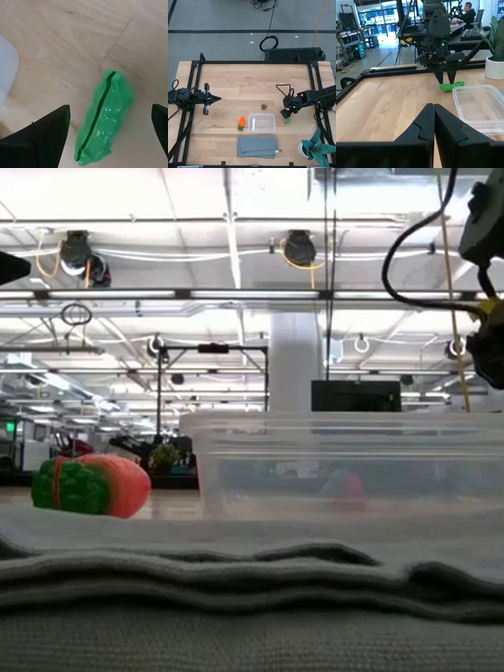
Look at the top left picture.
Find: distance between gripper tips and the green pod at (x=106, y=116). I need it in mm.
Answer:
6 mm.
